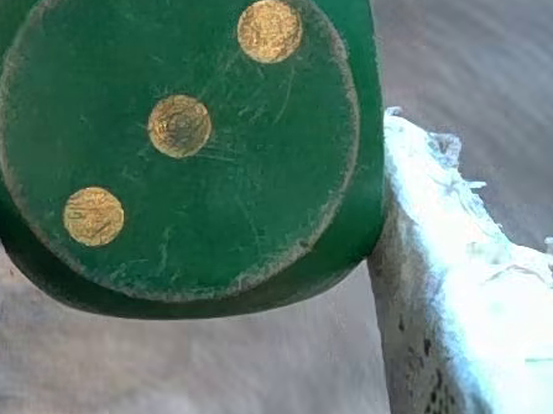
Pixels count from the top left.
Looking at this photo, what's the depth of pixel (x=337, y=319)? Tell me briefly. Maybe 28.6 centimeters.
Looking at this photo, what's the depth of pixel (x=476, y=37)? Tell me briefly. Maybe 24.5 centimeters.
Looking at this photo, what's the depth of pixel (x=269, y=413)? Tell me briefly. Maybe 30.2 centimeters.
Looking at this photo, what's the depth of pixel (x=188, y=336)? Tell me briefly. Maybe 28.7 centimeters.
